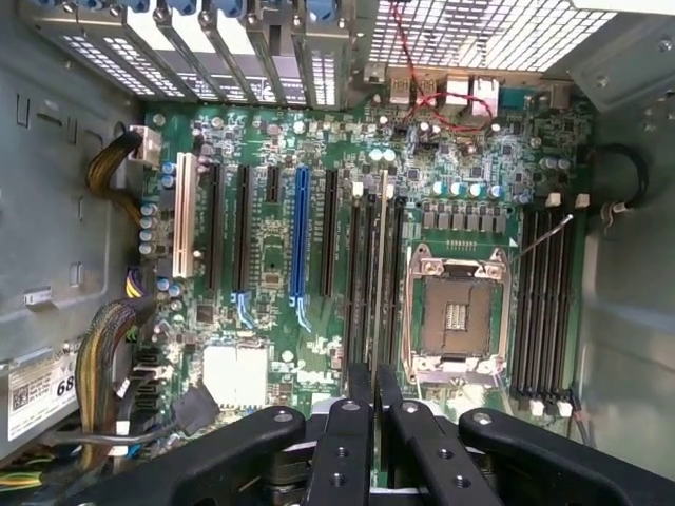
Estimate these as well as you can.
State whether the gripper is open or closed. The gripper is nearly closed, with its fingers close together around a thin upright piece.
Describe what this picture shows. A black gripper reaches into an open metal computer case containing a green circuit board with long slots, a square metal-framed socket and bundles of cables.
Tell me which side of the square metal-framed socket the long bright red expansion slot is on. There is no bright red expansion slot; the brightly coloured one is blue, and it is to the left of the square socket.
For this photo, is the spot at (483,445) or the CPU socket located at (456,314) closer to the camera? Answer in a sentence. Weighing the spot at (483,445) against the CPU socket located at (456,314) for camera distance, the nearer is the spot at (483,445).
